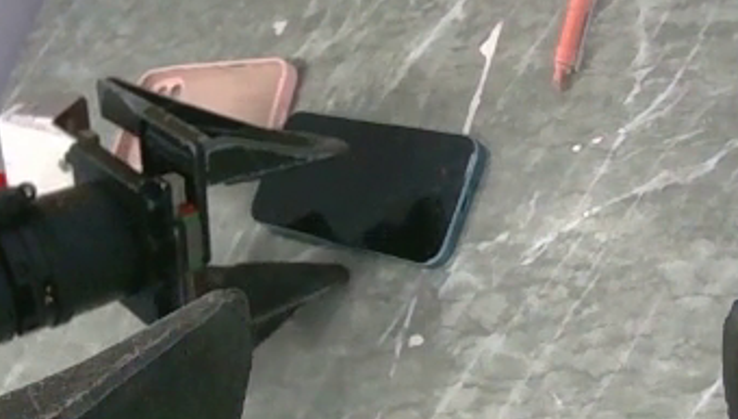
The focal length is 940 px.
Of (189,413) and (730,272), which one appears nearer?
(189,413)

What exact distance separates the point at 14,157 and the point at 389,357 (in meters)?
0.217

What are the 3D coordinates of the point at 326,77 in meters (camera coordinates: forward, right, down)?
(0.581, -0.023, -0.080)

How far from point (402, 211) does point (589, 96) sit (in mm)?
115

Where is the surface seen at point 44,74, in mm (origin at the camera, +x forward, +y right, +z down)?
(809, -257, -109)

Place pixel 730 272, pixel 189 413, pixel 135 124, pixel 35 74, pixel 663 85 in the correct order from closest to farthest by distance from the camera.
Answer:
pixel 189 413 → pixel 730 272 → pixel 663 85 → pixel 135 124 → pixel 35 74

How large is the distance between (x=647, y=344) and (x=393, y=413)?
13.4 centimetres

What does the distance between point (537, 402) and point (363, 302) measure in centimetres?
12.2

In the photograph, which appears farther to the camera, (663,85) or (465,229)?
(465,229)

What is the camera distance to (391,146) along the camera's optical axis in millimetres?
516

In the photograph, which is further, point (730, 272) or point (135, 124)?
point (135, 124)

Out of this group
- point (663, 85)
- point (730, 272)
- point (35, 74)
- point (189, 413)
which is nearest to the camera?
point (189, 413)

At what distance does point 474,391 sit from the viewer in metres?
0.432

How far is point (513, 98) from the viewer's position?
1.575 ft

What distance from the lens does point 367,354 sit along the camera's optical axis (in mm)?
481

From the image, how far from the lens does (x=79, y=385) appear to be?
4.29 inches

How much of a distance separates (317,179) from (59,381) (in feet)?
1.432

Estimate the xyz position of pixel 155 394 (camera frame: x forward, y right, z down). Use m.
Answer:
(0.117, -0.025, 0.022)

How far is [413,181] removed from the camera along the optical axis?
0.497 metres

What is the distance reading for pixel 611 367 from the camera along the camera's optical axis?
0.391m

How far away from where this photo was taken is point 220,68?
64.8cm

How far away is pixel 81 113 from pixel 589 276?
289mm

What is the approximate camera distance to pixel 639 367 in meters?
0.383
